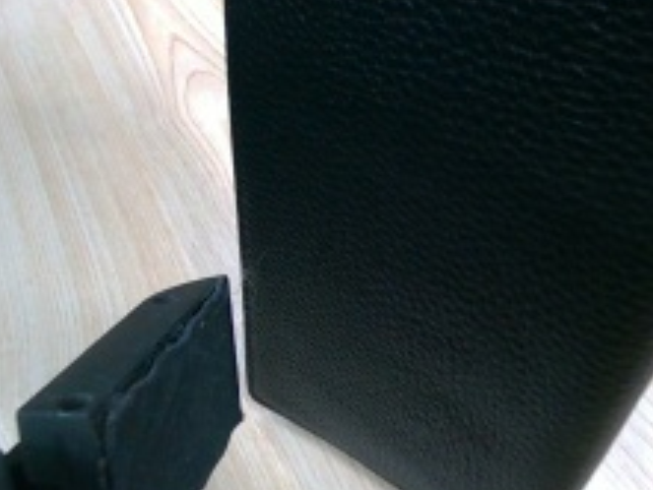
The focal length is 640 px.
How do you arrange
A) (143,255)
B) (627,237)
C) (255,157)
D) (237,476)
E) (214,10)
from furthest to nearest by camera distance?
1. (214,10)
2. (143,255)
3. (237,476)
4. (255,157)
5. (627,237)

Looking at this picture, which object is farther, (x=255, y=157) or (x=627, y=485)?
(x=627, y=485)

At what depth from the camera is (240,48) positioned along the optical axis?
132 mm

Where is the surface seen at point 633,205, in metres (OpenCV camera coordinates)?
(0.048, -0.006, 0.094)

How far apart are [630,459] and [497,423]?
0.222ft

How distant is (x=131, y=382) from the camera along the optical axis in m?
0.071

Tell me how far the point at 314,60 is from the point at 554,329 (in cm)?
6.7

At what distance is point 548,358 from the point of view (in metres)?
0.106

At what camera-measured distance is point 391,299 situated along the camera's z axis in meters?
0.141

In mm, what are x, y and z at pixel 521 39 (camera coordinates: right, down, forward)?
(29, -31, 94)

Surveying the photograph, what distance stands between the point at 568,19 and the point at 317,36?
47mm

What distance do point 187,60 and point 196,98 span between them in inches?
1.06

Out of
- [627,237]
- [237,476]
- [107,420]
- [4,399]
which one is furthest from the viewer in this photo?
[4,399]

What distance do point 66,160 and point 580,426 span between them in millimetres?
232

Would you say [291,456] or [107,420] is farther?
[291,456]

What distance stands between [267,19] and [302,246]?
5.0 centimetres

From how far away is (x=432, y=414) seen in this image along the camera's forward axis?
0.151m

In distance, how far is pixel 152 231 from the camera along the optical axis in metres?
0.254

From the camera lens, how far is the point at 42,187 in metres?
0.275

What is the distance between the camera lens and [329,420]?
0.182 m

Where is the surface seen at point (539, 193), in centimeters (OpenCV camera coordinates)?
(3.6, -0.9, 10.4)

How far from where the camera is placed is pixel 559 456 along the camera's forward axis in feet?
0.432

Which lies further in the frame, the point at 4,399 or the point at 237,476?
the point at 4,399
